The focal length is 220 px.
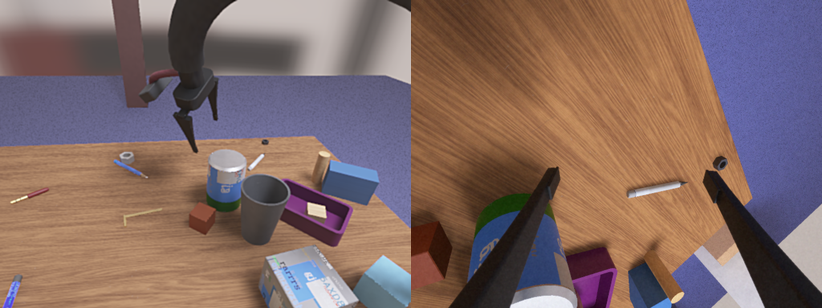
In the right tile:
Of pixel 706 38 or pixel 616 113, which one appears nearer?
pixel 616 113

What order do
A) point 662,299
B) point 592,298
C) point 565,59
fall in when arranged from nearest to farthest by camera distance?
point 565,59, point 662,299, point 592,298

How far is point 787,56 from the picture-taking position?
1668mm

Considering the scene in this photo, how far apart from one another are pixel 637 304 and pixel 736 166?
0.958 ft

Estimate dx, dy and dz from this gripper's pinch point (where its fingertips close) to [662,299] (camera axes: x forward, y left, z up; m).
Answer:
(0.185, -0.061, -0.208)

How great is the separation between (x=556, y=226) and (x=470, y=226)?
0.283 feet

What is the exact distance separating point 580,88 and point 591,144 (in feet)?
0.195

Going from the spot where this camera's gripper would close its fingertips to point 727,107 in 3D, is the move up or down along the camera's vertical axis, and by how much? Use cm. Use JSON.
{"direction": "up", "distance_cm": 36.3}

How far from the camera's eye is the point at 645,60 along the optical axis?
0.213 meters

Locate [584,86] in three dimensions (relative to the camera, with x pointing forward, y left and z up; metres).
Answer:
(0.199, 0.029, 0.063)

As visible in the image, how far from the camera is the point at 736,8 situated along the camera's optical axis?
1287mm

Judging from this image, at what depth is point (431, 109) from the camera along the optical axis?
0.524 ft

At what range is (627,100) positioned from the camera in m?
0.224

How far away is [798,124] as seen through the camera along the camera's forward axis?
2.187 meters

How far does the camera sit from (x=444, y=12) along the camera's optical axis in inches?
5.52

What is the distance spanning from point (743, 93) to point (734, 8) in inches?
23.83

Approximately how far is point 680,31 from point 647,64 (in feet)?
0.152

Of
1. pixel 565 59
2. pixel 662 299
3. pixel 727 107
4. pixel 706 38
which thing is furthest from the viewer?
pixel 727 107

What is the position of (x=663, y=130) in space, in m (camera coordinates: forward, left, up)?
(0.263, -0.058, 0.029)

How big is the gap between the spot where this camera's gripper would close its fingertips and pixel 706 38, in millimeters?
1452

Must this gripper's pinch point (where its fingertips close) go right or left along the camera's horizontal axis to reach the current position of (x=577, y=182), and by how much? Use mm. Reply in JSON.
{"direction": "left", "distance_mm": 55}

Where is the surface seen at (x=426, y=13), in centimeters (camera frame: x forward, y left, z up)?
(13.7, 12.1, 8.9)

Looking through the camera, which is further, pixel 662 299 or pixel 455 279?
pixel 662 299

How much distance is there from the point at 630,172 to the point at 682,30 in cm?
16.5

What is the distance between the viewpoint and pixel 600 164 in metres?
0.247

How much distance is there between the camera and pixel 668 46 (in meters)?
0.217

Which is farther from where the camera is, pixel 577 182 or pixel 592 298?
pixel 592 298
